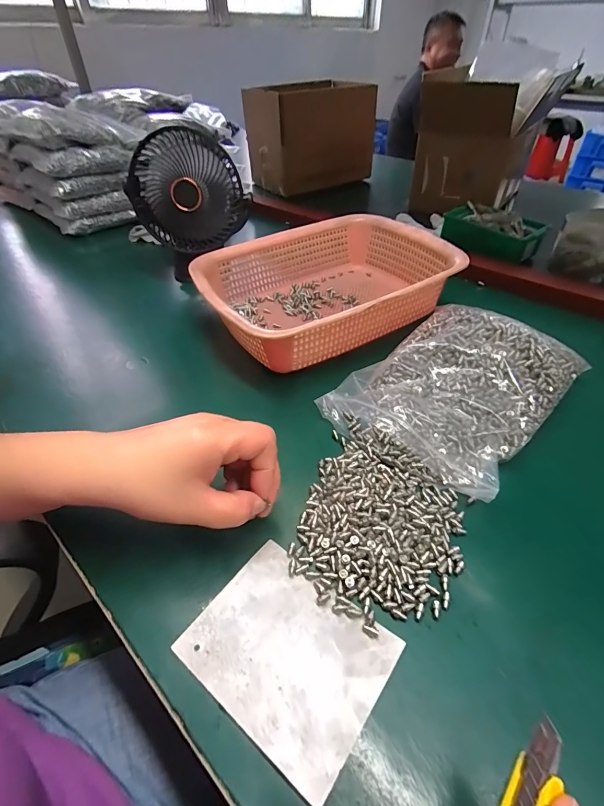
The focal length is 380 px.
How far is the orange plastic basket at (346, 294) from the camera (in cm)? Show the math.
Edges: (225, 327), (459, 249)
True size ≈ 31.0 cm
Apparent size = √((459 − 225)² + (327 − 249)²) = 247 px
Depth = focal length × true size / apparent size = 380 × 31.0 / 247 = 47.7 cm
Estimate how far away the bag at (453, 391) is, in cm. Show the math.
Edges: (541, 332), (437, 476)
True size ≈ 17.2 cm
Apparent size = √((541 − 437)² + (476 − 332)²) = 178 px
Depth = focal length × true size / apparent size = 380 × 17.2 / 178 = 36.7 cm
